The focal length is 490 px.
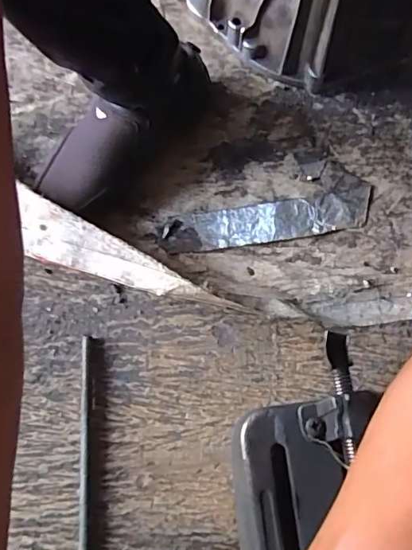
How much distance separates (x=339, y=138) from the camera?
1.991 feet

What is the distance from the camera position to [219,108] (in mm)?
621

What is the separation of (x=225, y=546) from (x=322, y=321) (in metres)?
0.244

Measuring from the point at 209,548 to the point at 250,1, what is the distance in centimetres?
61.5

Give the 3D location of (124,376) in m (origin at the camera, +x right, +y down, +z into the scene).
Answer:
(-0.085, 0.107, 0.519)

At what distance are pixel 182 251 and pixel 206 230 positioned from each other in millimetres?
38

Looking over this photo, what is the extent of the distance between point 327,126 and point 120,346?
374mm

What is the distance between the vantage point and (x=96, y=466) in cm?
48.5

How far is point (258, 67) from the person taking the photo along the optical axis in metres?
0.642

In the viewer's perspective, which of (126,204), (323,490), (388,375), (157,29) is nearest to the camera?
(323,490)

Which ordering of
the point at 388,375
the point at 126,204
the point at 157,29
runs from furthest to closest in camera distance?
the point at 126,204 → the point at 388,375 → the point at 157,29

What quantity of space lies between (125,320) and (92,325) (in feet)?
0.116

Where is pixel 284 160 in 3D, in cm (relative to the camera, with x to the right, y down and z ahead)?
(9.8, -14.1, 59.5)

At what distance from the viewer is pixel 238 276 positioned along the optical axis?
54.9cm

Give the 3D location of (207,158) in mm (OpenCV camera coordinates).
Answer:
(3, -143, 601)

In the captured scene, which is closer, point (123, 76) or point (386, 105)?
point (123, 76)

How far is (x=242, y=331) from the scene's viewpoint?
1.734 ft

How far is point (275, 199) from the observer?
58.0cm

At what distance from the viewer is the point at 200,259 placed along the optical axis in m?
0.558

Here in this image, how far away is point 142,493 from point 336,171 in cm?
42.0

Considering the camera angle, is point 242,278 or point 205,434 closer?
point 205,434

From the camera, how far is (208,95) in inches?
24.05

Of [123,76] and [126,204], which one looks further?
[126,204]
